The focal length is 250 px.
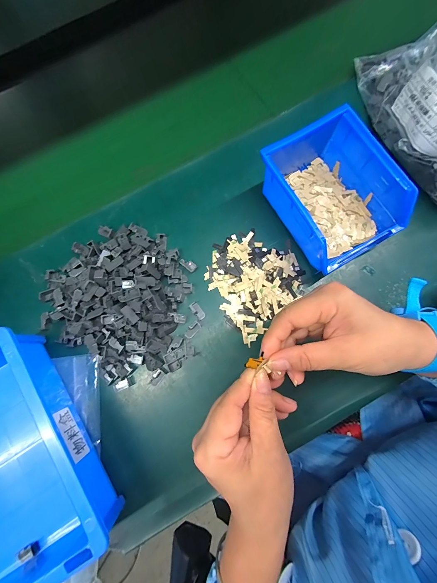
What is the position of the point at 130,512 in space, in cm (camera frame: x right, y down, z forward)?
(-9.3, 23.1, 26.4)

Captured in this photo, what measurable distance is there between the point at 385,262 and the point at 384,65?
0.261m

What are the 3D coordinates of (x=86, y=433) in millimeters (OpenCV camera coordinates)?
(-141, 152, 270)

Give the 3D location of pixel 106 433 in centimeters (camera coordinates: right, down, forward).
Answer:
(-12.3, 15.5, 27.6)

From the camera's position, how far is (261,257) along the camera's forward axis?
11.86 inches

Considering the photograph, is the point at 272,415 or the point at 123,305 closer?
the point at 272,415

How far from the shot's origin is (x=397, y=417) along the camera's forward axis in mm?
311

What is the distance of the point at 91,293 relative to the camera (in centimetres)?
27.1

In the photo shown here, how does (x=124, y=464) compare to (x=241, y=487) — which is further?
(x=124, y=464)

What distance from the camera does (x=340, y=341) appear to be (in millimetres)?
177

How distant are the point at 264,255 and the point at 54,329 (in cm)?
26.1

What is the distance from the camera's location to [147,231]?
1.035 ft

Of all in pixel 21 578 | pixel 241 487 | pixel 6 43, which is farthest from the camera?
pixel 6 43

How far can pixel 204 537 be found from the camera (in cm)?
24.7

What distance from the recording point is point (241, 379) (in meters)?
0.191

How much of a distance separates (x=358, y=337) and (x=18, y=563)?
0.373 meters

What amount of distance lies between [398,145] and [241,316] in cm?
27.7

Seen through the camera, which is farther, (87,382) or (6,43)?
(6,43)

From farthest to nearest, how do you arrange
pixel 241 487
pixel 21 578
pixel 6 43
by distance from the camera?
pixel 6 43 > pixel 21 578 > pixel 241 487

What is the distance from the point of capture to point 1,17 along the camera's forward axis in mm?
601

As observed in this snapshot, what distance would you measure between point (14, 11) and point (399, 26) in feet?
2.789

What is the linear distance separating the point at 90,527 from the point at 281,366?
0.649 ft

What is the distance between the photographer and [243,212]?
322mm
